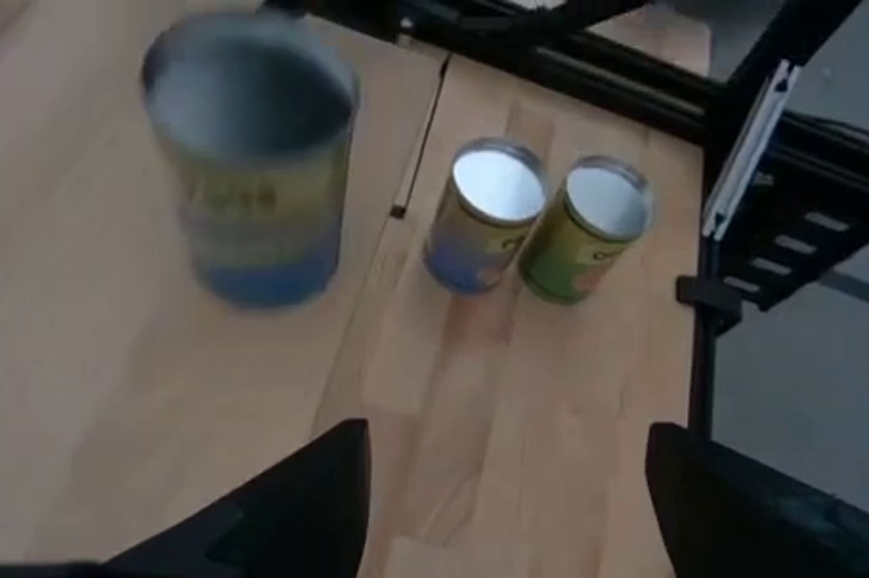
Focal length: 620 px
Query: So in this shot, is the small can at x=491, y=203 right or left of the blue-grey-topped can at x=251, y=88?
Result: Right
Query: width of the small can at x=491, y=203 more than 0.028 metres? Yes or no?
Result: Yes
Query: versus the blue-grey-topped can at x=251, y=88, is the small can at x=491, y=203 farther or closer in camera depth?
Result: Farther
